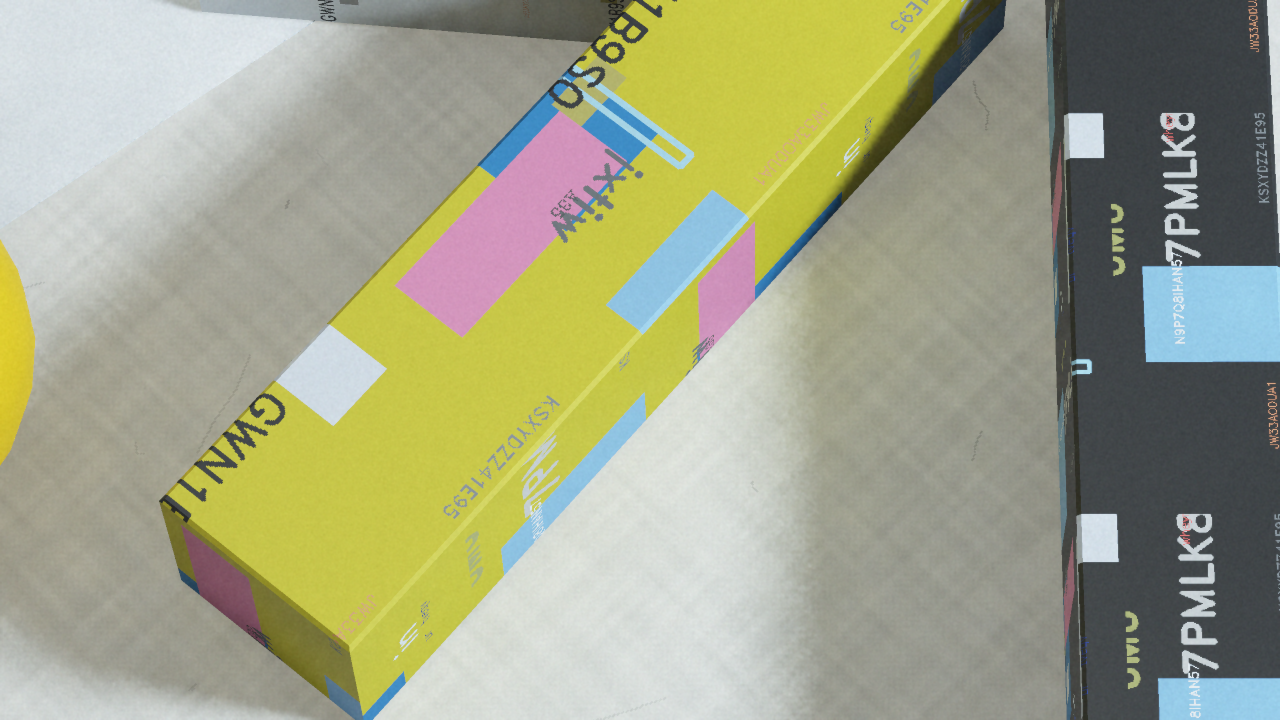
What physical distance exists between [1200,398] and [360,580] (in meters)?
0.151

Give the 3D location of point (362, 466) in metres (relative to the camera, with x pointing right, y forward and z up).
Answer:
(-0.049, 0.884, -0.019)

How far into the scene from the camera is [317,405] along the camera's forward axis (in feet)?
2.916

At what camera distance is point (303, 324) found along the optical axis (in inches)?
36.96

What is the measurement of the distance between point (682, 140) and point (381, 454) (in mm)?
81

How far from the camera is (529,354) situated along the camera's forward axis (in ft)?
2.927

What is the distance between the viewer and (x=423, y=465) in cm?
88.4

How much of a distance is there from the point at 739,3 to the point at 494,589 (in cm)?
11.7

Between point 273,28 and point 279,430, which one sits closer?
point 279,430

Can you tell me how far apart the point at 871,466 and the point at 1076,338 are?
0.184 ft

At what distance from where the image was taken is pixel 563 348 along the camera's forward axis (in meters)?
0.892

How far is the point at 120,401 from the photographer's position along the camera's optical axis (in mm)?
933

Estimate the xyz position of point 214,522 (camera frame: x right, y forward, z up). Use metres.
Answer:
(-0.075, 0.880, -0.029)

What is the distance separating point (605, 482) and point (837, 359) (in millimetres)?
50

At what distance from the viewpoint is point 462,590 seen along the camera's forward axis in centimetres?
90.1

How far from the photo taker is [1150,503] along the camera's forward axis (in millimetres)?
874

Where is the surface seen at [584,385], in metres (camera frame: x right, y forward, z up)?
(-0.010, 0.889, -0.005)

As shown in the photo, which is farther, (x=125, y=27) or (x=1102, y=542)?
(x=125, y=27)

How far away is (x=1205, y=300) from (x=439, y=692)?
0.509ft

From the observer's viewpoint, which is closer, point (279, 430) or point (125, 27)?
point (279, 430)

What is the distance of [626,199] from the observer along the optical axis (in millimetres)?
904
